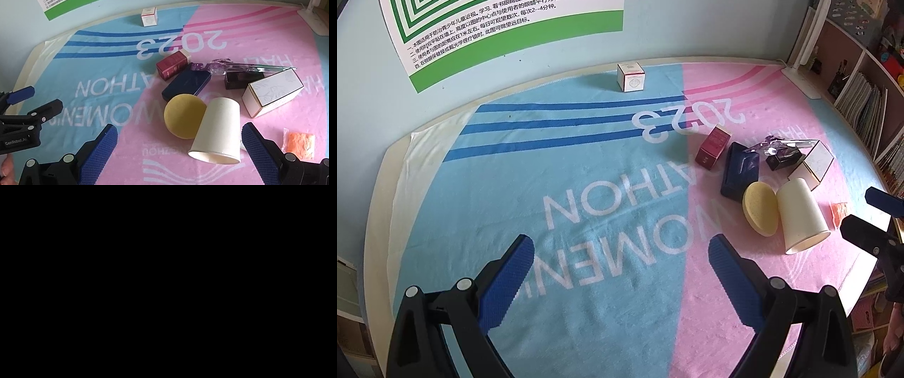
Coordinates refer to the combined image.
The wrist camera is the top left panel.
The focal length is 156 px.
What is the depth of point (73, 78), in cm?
35.5
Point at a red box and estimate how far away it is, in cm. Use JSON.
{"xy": [173, 67], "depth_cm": 30.3}
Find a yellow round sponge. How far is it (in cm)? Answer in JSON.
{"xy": [183, 116], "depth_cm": 24.6}
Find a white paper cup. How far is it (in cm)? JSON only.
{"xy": [217, 130], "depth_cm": 19.1}
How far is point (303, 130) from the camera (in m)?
0.215
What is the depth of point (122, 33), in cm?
42.7
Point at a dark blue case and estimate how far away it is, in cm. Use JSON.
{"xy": [187, 84], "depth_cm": 28.3}
